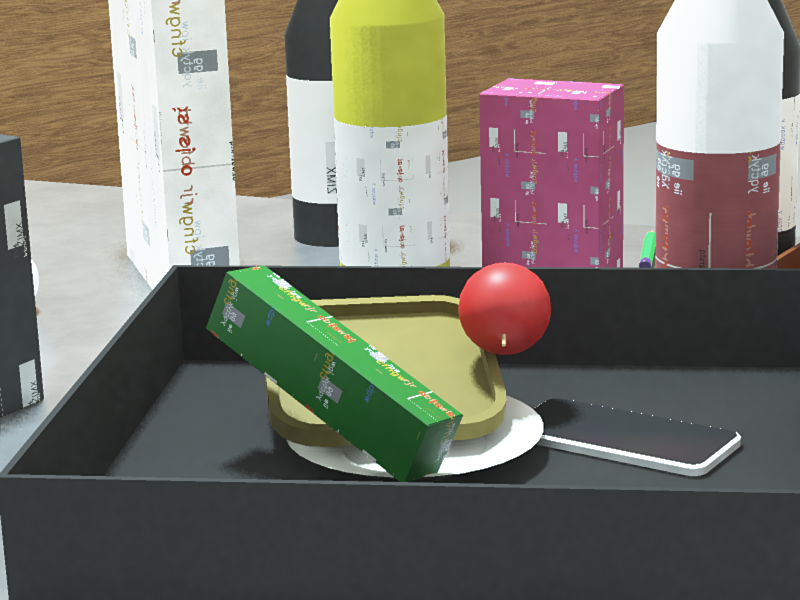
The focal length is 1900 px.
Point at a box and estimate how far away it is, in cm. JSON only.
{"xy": [552, 173], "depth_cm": 150.4}
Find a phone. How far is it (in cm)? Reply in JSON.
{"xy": [633, 437], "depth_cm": 120.8}
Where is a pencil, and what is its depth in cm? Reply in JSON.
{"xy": [647, 250], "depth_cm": 162.2}
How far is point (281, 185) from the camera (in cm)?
442.6
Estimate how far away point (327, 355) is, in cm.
114.3
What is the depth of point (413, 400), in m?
1.123
